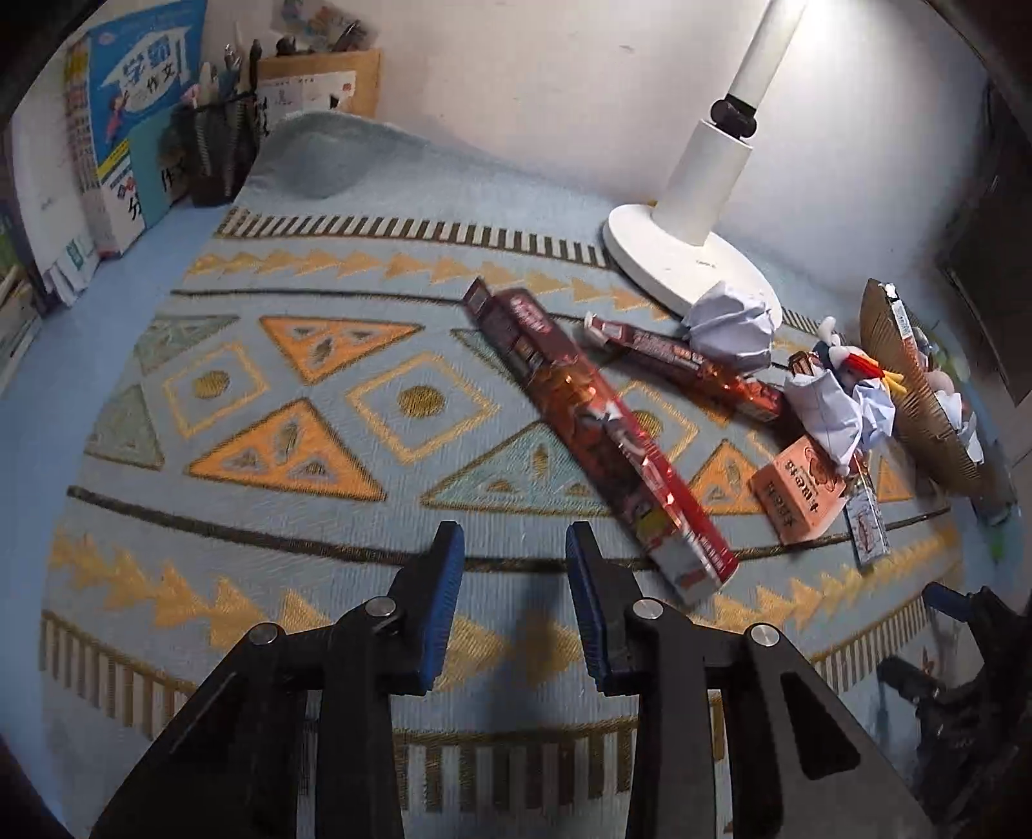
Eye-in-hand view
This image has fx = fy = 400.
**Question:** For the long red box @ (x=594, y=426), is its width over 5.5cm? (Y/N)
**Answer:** N

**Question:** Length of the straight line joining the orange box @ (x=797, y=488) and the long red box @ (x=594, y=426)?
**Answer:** 10.8cm

